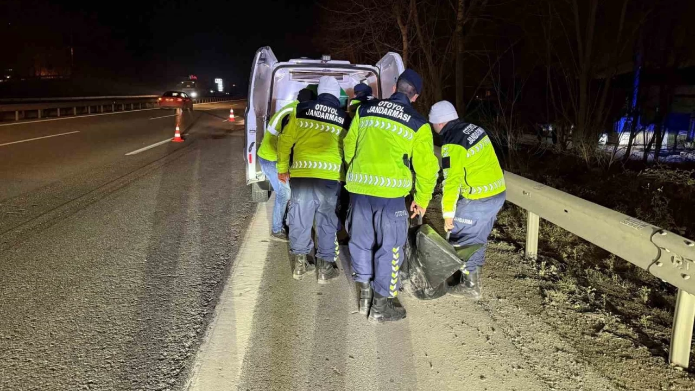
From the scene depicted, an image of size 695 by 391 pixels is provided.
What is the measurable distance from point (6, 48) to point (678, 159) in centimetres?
6238

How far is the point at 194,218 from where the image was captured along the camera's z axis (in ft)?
19.8

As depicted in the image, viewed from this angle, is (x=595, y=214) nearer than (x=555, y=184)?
Yes

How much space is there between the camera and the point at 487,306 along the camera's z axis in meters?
3.77

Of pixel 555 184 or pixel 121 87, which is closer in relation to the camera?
pixel 555 184

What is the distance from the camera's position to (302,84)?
6.80 m

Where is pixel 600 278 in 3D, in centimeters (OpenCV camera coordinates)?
(217, 72, 418)

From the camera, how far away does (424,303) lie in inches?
152

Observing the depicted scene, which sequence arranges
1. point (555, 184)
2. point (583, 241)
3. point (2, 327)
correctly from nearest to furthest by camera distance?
point (2, 327) → point (583, 241) → point (555, 184)

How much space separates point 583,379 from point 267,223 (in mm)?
3904

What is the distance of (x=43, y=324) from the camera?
336cm

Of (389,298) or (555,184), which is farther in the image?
(555,184)

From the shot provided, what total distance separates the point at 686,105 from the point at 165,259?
1651cm

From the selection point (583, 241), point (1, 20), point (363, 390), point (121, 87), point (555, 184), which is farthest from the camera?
point (121, 87)

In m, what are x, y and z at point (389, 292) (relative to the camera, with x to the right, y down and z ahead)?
(0.31, 0.71, 3.59)

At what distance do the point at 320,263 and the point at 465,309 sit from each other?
4.29 ft

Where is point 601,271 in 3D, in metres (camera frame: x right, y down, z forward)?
(2.29, 0.69, 4.39)

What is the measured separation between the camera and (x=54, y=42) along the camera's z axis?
60750 mm

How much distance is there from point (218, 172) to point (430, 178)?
22.0 feet

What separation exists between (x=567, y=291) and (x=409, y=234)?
1342 mm

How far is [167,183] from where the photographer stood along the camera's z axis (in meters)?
8.07

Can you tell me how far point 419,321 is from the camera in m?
3.55

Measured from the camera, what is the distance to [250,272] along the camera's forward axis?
4.32 metres
